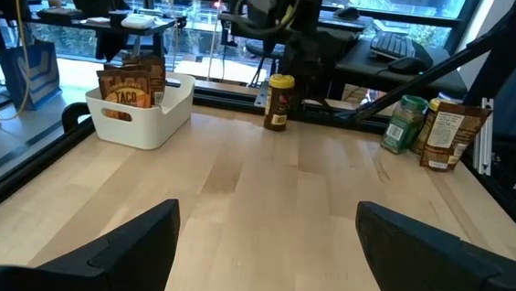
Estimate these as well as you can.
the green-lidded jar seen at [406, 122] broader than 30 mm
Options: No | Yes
Yes
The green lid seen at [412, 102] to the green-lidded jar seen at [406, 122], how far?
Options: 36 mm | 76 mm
36 mm
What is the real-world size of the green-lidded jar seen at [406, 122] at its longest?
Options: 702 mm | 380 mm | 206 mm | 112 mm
112 mm
